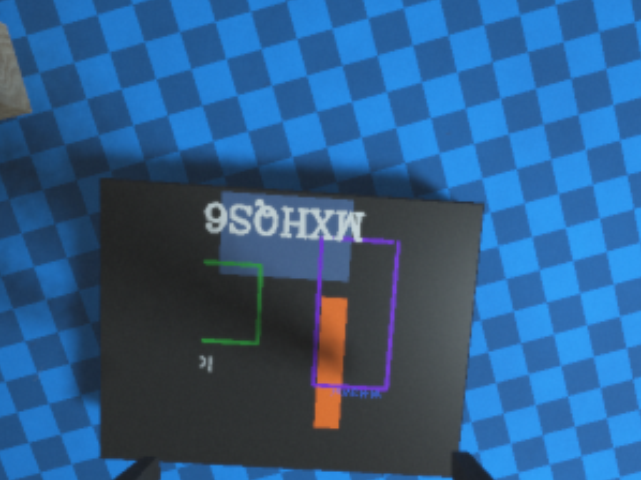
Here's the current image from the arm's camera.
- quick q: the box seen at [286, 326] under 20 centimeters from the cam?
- Yes
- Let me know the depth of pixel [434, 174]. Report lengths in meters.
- Approx. 0.165 meters
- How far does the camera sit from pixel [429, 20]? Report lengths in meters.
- Approx. 0.160 meters
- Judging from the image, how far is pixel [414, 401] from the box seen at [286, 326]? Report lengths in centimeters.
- Approx. 5.2 centimeters
